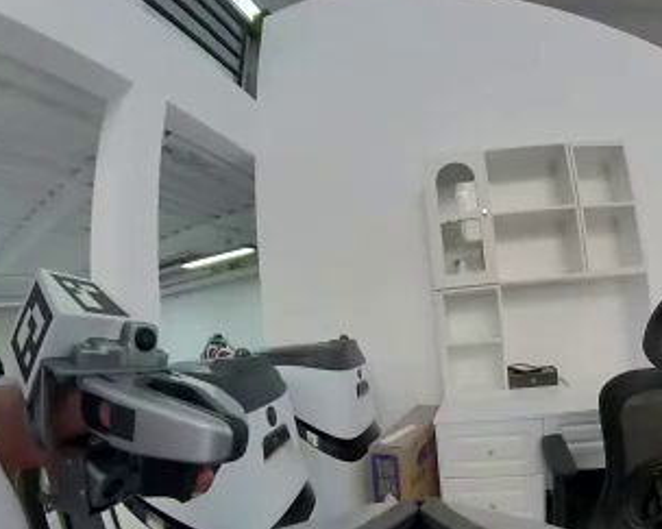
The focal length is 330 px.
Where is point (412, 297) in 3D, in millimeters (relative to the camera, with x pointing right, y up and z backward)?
(418, -162, -1674)

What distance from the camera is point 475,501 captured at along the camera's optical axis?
0.891 m

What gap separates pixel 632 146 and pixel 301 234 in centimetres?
192.9

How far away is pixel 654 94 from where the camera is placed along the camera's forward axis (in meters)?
1.254

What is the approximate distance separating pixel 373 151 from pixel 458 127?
49.0 cm

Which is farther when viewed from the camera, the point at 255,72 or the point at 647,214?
the point at 255,72

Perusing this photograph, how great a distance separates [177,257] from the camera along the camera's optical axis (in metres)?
4.514

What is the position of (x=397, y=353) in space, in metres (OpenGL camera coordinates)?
(0.339, -0.464, -1.663)

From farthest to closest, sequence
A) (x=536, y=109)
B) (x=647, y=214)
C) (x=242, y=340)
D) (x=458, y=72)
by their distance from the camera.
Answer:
(x=242, y=340) > (x=458, y=72) > (x=536, y=109) > (x=647, y=214)

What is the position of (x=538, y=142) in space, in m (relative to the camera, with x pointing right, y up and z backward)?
(0.939, 0.635, -1.371)

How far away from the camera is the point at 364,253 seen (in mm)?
1838

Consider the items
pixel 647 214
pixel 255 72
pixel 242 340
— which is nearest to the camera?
pixel 647 214

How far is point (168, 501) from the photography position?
569 mm

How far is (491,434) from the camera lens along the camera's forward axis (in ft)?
3.003

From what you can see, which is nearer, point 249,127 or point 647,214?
point 647,214

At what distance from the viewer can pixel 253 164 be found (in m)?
2.422

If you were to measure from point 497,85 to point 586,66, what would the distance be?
21.57 inches

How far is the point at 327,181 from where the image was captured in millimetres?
2027

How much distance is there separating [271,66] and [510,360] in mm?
2578

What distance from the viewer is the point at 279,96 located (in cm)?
234.2

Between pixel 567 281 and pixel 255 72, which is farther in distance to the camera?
pixel 255 72

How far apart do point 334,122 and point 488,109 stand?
0.914m

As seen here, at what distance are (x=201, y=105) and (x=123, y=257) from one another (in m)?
1.039
